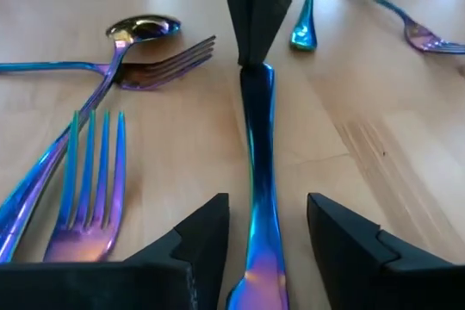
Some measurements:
To shift a digital zoom from framing the spoon at [137, 29] to framing the fork at [422, 39], which horizontal direction must the view pan in the image, right or left?
right
If this photo were flipped top-to-bottom, would the fork at [422, 39] appear to the right or left of the spoon at [137, 29]?
right
